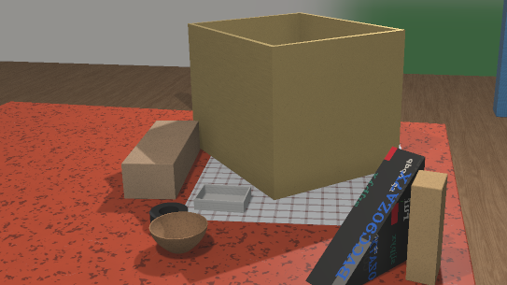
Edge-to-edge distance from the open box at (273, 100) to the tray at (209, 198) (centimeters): 2.6 centimeters
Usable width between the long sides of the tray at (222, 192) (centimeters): 5.8 centimeters
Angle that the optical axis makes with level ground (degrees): 20°
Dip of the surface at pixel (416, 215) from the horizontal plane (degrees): 90°
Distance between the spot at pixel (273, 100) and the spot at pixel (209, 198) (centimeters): 20.5 centimeters
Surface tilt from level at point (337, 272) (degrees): 41°
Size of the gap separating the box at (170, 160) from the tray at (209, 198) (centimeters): 4.3 centimeters
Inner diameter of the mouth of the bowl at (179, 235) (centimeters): 8.0 centimeters
